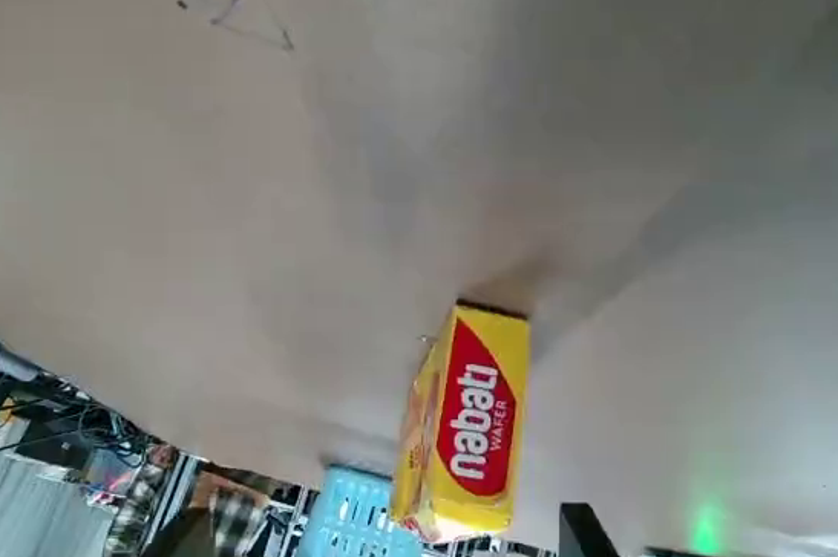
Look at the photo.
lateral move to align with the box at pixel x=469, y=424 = Right 0.027 meters.
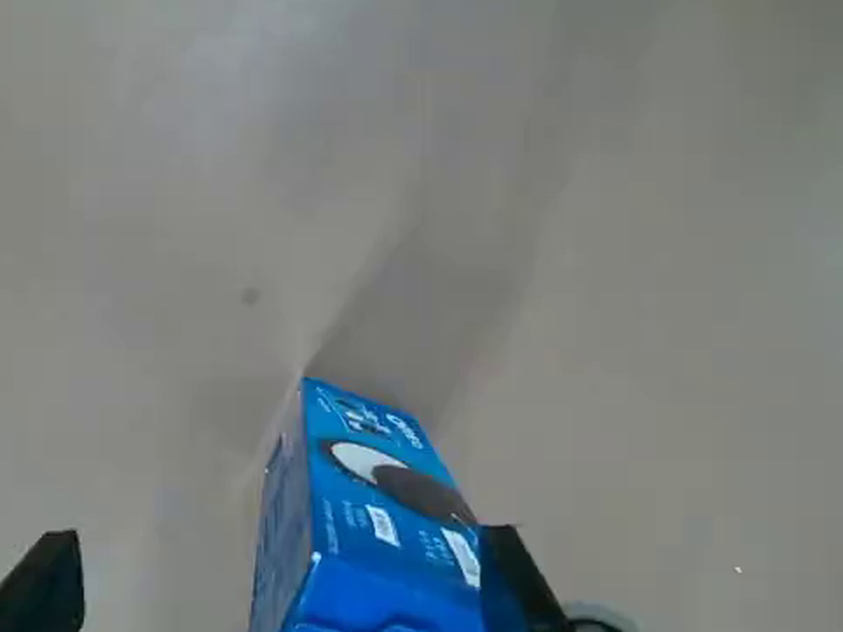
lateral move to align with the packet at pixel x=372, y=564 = Right 0.020 meters.
